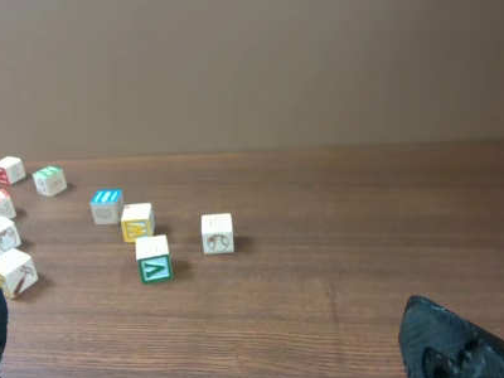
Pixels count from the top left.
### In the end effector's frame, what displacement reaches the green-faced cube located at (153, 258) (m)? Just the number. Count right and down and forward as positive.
[-0.048, 0.159, 0.228]

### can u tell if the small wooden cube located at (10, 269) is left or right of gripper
left

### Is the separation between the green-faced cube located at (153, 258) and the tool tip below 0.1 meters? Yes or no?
No

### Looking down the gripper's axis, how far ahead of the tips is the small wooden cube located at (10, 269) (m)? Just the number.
0.223

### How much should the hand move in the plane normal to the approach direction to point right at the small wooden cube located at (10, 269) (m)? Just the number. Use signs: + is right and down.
[-0.176, 0.167]

